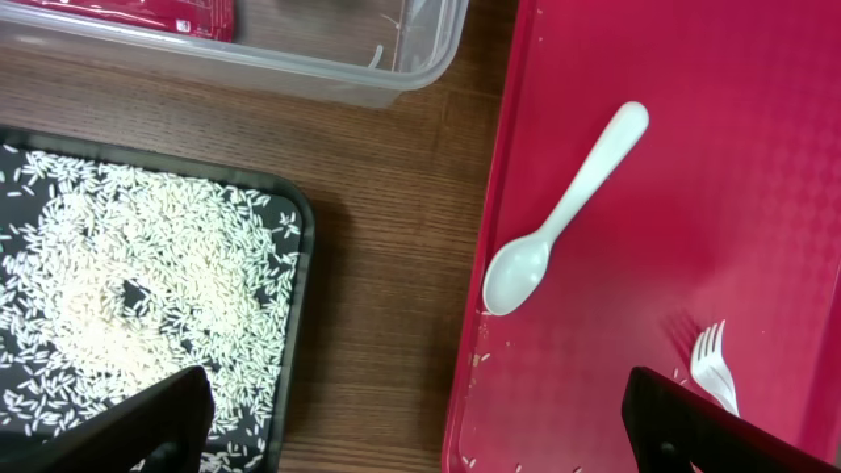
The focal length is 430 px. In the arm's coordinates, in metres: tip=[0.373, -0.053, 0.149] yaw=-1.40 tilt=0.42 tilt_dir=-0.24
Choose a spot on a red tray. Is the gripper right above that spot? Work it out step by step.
Red tray: at (699, 243)
Spot straight below the gripper: (371, 275)
Offset right in the picture: about 0.223 m
Offset up in the picture: about 0.017 m
Picture right, in the arm's axes = (cos(yaw), sin(yaw)) = (cos(-1.40), sin(-1.40)) = (0.170, -0.985)
Picture up, in the arm's axes = (-sin(yaw), cos(yaw)) = (0.985, 0.170)
Move = offset right * picture right + offset up * picture up = 0.223 * (0.170, -0.985) + 0.017 * (0.985, 0.170) = (0.055, -0.217) m
Target = tip + move = (0.373, -0.053) + (0.055, -0.217) = (0.428, -0.270) m
Distance to move = sqrt(0.055^2 + (-0.217)^2) = 0.224 m
Lined up (within 0.02 m)? 0.224 >= 0.02, so no
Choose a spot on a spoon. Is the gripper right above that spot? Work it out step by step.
Spoon: at (515, 273)
Spot straight below the gripper: (371, 275)
Offset right in the picture: about 0.086 m
Offset up in the picture: about 0.001 m
Picture right, in the arm's axes = (cos(yaw), sin(yaw)) = (cos(-1.40), sin(-1.40)) = (0.170, -0.985)
Picture up, in the arm's axes = (-sin(yaw), cos(yaw)) = (0.985, 0.170)
Move = offset right * picture right + offset up * picture up = 0.086 * (0.170, -0.985) + 0.001 * (0.985, 0.170) = (0.016, -0.085) m
Target = tip + move = (0.373, -0.053) + (0.016, -0.085) = (0.389, -0.138) m
Distance to move = sqrt(0.016^2 + (-0.085)^2) = 0.086 m
Lined up (within 0.02 m)? 0.086 >= 0.02, so no
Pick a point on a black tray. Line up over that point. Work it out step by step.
Black tray: at (21, 138)
Spot straight below the gripper: (371, 275)
Offset right in the picture: about -0.174 m
Offset up in the picture: about 0.074 m
Picture right, in the arm's axes = (cos(yaw), sin(yaw)) = (cos(-1.40), sin(-1.40)) = (0.170, -0.985)
Picture up, in the arm's axes = (-sin(yaw), cos(yaw)) = (0.985, 0.170)
Move = offset right * picture right + offset up * picture up = -0.174 * (0.170, -0.985) + 0.074 * (0.985, 0.170) = (0.043, 0.184) m
Target = tip + move = (0.373, -0.053) + (0.043, 0.184) = (0.416, 0.131) m
Distance to move = sqrt(0.043^2 + 0.184^2) = 0.189 m
Already lined up (within 0.02 m)? 0.189 >= 0.02, so no
